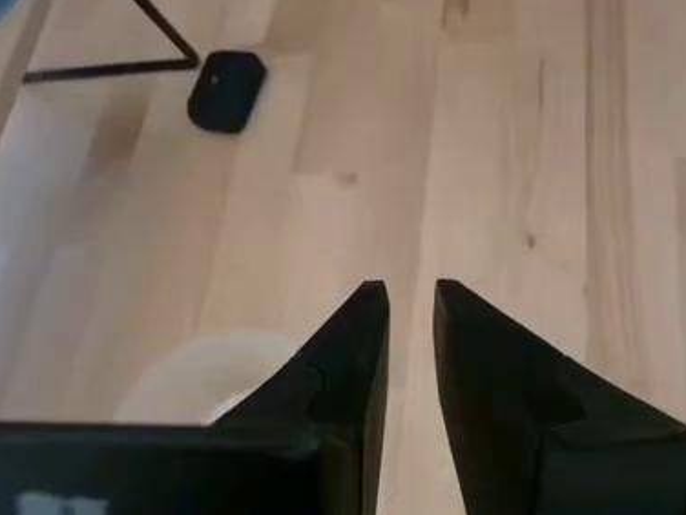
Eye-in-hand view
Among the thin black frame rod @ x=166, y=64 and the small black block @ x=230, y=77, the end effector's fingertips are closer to the small black block.
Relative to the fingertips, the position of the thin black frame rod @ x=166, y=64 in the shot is higher.
